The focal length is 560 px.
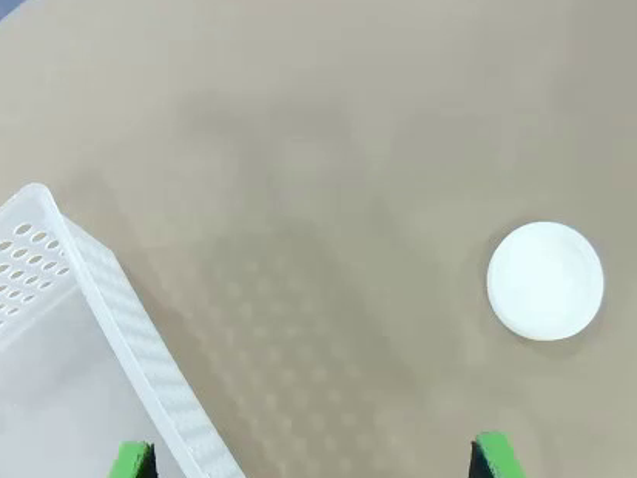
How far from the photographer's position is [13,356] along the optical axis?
10.14 inches

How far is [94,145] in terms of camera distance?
11.00 inches

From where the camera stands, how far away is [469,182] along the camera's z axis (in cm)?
25.7

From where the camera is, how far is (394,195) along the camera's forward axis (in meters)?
0.258

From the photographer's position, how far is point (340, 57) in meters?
0.277

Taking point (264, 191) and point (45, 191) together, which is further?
point (264, 191)

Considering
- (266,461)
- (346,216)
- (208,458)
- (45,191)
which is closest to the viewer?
(45,191)

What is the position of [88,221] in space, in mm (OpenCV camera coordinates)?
(-118, -11, 271)

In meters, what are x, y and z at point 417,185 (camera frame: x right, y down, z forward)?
(0.046, -0.025, 0.258)

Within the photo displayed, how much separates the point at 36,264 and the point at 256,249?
0.338 feet

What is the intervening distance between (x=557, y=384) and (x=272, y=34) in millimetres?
225

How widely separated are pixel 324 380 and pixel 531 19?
218 mm

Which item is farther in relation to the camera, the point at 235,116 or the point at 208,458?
the point at 235,116

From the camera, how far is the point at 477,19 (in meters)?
0.276

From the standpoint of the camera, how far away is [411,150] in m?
0.263

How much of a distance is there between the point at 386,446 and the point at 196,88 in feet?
0.656

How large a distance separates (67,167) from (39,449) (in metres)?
0.149

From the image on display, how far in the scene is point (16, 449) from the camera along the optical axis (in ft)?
0.810

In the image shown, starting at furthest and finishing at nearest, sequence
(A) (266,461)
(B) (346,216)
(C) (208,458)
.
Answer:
(B) (346,216), (A) (266,461), (C) (208,458)

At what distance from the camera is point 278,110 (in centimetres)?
27.3

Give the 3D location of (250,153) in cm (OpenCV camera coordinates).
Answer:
(-3.3, -4.2, 26.9)

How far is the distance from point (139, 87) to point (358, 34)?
119 millimetres

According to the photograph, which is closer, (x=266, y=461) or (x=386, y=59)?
(x=266, y=461)
